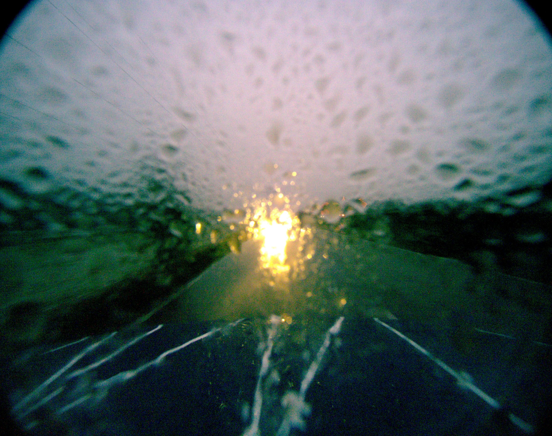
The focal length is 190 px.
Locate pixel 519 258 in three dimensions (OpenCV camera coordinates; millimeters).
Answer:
(10078, 1600, 8044)

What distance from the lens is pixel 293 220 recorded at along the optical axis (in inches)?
2981

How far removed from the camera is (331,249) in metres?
10.1

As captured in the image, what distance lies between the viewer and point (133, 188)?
11161 millimetres

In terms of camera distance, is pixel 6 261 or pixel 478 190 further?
pixel 6 261

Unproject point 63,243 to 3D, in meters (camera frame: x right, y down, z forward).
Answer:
(-42.67, 4.74, 38.68)

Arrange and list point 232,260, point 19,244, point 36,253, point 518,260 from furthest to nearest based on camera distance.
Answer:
point 19,244, point 36,253, point 518,260, point 232,260

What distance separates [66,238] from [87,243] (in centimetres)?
1485

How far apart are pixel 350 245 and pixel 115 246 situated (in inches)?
1628

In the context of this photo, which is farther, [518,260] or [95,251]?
[95,251]

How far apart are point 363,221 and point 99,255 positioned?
4380 centimetres

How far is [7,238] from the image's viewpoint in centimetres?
4740

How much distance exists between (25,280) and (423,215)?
40.4 meters

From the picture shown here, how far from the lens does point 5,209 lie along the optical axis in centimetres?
7793

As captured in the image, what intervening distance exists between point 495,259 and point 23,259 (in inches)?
1756

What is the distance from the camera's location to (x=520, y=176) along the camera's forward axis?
27.0 ft

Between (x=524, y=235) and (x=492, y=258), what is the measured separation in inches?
66.3

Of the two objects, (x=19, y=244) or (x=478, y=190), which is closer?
(x=478, y=190)

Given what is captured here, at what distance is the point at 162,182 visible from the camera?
12.7m

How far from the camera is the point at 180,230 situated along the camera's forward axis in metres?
11.3

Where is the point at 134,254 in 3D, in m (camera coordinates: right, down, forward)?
(-20.11, 4.83, 27.42)

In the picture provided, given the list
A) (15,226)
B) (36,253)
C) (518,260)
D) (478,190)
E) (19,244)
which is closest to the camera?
(518,260)

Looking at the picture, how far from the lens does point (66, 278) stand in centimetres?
1652
